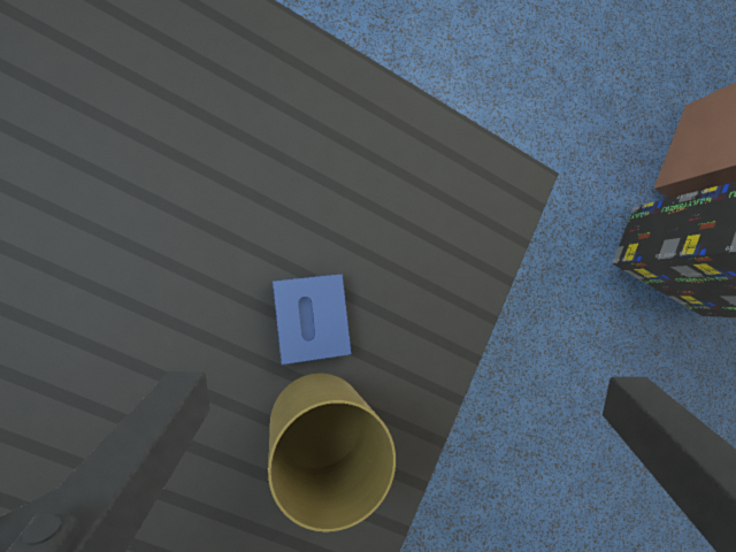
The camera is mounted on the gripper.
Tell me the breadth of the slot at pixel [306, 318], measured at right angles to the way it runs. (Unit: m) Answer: ~0.013 m
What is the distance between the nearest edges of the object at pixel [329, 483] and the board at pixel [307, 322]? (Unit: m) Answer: ~0.016 m
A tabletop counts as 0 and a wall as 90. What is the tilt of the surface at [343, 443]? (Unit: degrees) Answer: ~0 degrees
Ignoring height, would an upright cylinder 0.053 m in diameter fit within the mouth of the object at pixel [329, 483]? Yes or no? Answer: yes
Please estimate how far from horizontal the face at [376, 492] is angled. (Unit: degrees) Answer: ~89 degrees
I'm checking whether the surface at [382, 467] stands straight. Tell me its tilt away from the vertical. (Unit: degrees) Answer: ~0 degrees
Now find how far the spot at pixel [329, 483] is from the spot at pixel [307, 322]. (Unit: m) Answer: ~0.143 m
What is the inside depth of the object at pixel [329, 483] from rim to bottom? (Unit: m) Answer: ~0.108 m
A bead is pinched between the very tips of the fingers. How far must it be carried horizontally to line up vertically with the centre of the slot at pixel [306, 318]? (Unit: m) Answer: ~0.007 m
